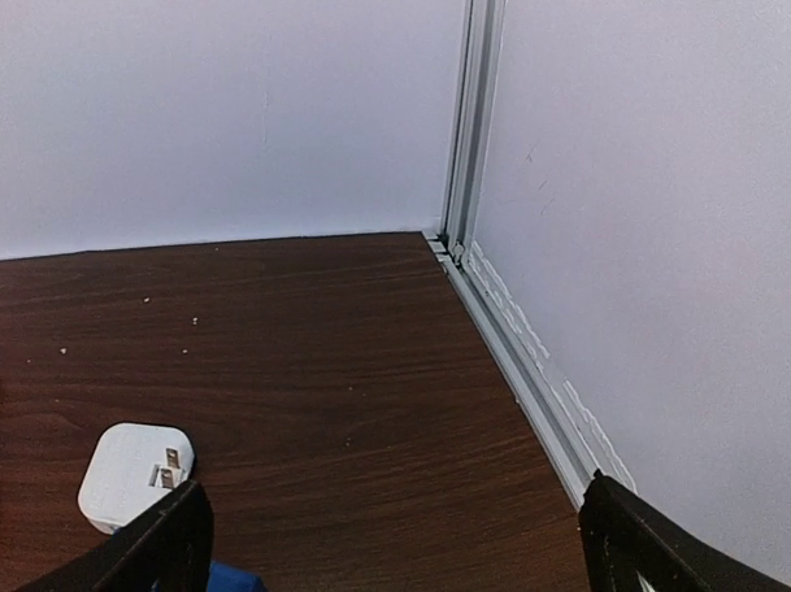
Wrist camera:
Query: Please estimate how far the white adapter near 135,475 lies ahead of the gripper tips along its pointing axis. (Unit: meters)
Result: 0.065 m in the pointing direction.
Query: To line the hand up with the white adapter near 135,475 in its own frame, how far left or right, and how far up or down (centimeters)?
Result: You'd move 13.2 cm left and 7.9 cm down.
